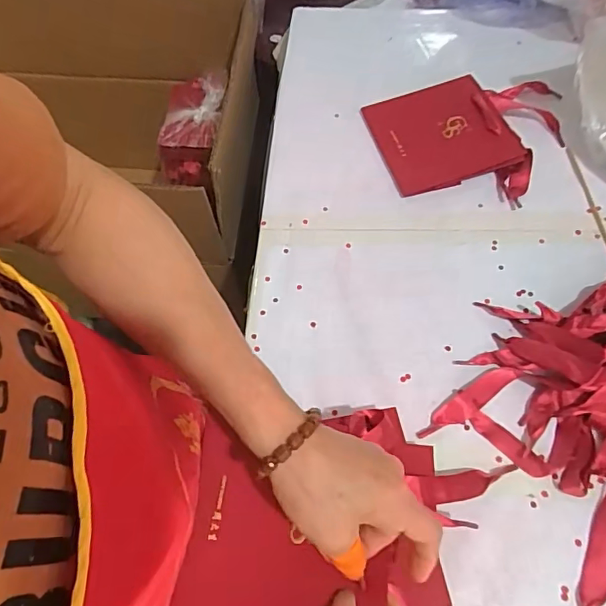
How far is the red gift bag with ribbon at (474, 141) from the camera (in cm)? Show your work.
Edges: (366, 125), (564, 143)
Physical span ≈ 22.4 cm
Apparent span = √((564 - 366)² + (143 - 125)²) = 199 px
Focal length ≈ 510 px
Distance from the camera = focal length × physical span / apparent span = 510 × 22.4 / 199 = 57.4 cm
